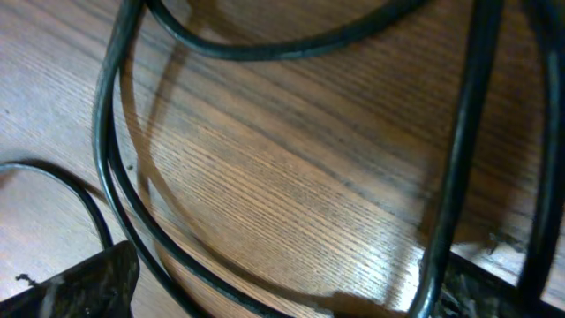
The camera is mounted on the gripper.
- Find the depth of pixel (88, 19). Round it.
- ~0.13 meters
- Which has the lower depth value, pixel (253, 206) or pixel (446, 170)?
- pixel (446, 170)
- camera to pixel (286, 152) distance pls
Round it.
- ~0.11 meters
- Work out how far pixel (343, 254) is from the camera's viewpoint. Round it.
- ~0.12 meters
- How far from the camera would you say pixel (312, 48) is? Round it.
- ~0.10 meters
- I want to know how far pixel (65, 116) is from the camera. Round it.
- ~0.16 meters
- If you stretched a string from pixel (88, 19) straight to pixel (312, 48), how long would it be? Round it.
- ~0.11 meters
